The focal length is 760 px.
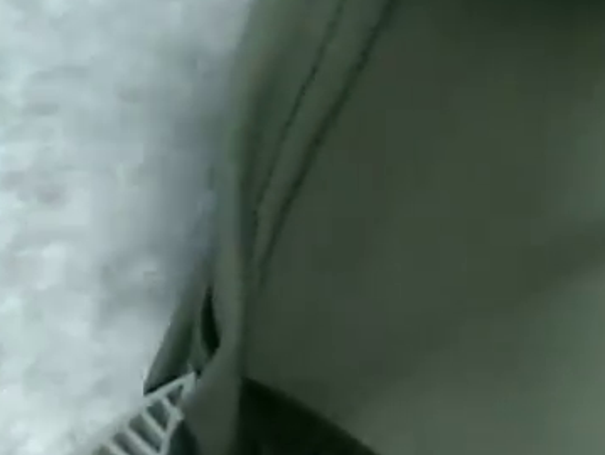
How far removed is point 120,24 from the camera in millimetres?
118

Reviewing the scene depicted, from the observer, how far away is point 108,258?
5.06 inches

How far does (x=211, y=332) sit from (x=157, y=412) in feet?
0.066

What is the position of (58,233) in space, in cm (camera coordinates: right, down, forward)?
(-4.1, 0.1, 12.6)

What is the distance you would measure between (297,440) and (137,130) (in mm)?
55

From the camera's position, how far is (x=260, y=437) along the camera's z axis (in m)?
0.113

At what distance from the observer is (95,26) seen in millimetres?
117

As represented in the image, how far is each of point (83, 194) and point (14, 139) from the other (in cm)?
1.4

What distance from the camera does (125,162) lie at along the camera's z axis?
12.4 cm

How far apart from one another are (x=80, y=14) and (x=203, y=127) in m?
0.025

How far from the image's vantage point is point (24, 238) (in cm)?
12.6

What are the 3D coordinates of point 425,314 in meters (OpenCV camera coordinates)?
(0.023, 0.016, 0.144)

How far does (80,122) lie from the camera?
0.398ft

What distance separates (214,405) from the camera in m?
0.119

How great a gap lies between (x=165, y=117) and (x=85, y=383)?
0.164 ft

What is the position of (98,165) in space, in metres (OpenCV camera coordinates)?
(-0.033, -0.010, 0.124)

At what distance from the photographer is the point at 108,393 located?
0.136 meters

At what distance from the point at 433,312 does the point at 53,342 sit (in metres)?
0.070
